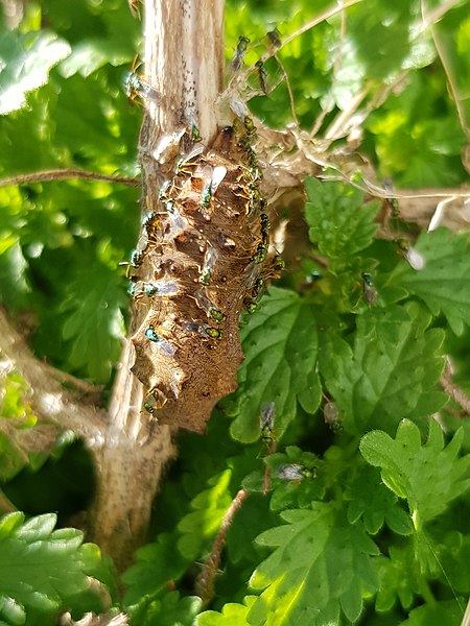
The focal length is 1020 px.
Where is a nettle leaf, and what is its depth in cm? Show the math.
Pixel: (277, 364)
Edge pixels: (256, 439), (294, 293)
Size in the image = √((294 - 256)² + (439 - 293)²) = 151 px
Physical size ≈ 1.3 cm
Depth = focal length · physical size / size in the image = 1020 · 1.3 / 151 = 8.8 cm
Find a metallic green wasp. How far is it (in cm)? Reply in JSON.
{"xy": [210, 186], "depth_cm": 7.1}
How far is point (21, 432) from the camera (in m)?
0.091
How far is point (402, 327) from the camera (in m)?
0.086
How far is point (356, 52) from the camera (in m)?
0.092
